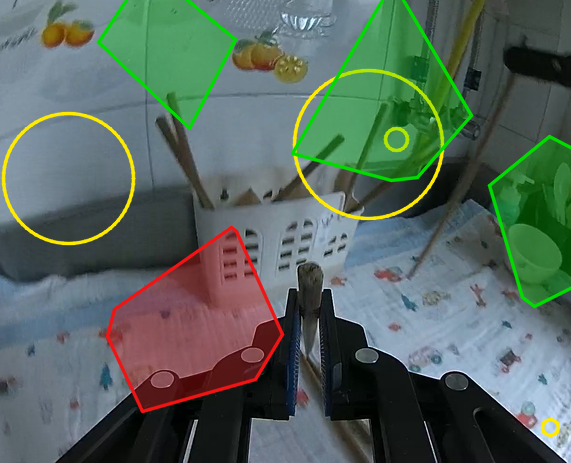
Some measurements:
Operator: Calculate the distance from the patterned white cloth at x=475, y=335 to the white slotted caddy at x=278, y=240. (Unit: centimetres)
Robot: 28.2 cm
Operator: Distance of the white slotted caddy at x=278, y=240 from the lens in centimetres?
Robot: 29.9 cm
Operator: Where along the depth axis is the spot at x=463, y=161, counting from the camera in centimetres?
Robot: 55.9 cm
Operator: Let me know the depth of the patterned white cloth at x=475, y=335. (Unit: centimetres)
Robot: 30.5 cm
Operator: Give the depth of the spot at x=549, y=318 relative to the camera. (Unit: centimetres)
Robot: 31.3 cm
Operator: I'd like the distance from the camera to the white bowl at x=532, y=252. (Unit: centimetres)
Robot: 41.2 cm
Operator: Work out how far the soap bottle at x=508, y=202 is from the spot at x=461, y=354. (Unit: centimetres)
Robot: 34.5 cm
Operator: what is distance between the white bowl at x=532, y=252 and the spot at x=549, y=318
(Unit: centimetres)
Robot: 15.0 cm
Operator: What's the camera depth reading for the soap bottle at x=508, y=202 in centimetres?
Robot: 44.6 cm
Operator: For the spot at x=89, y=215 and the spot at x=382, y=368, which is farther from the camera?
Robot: The spot at x=89, y=215
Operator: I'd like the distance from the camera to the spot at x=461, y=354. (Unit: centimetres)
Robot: 28.3 cm
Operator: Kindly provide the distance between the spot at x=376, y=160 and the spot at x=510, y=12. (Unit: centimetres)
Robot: 48.6 cm
